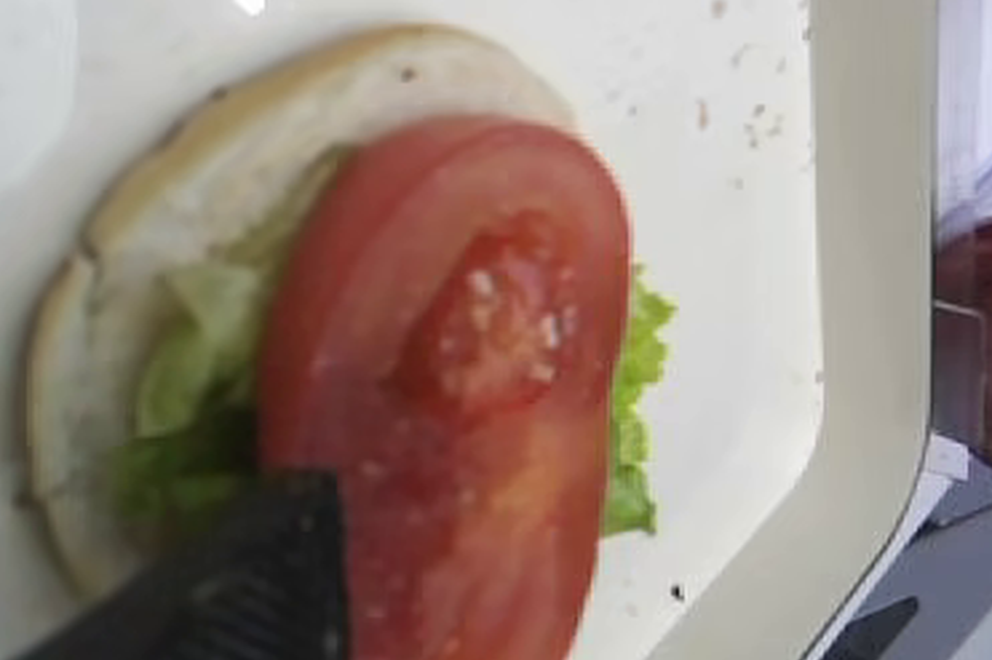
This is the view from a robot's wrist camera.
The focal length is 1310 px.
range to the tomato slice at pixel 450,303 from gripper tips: 5.0cm.
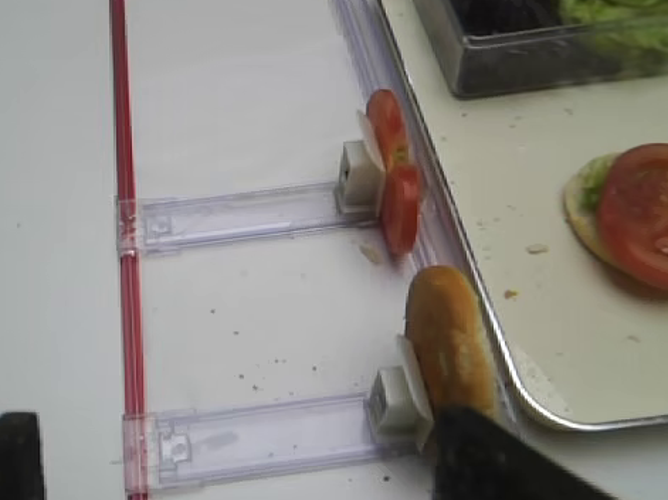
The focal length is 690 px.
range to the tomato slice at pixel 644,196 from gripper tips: 33.4cm.
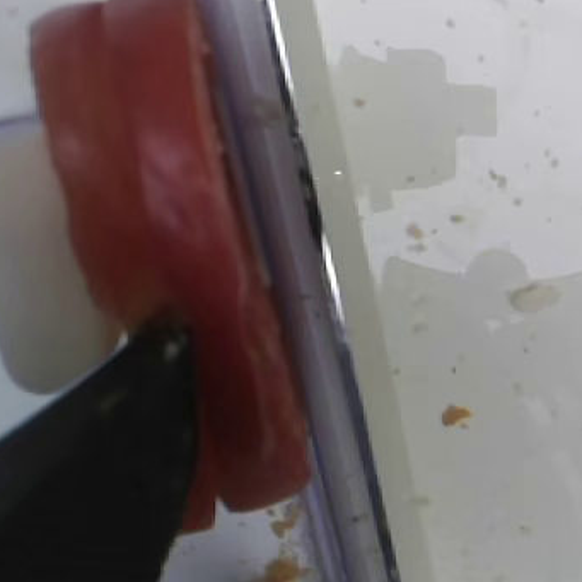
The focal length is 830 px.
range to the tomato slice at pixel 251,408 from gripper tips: 2.8cm.
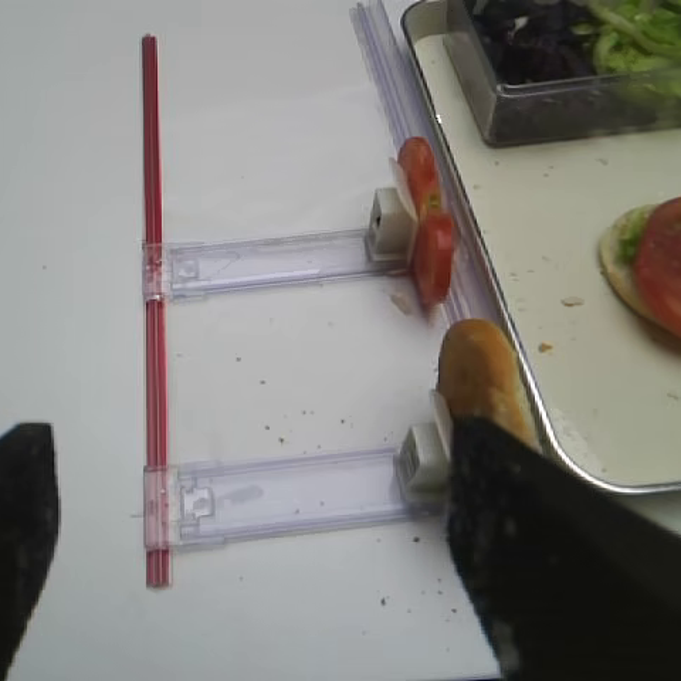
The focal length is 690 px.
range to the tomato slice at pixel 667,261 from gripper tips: 32.1cm.
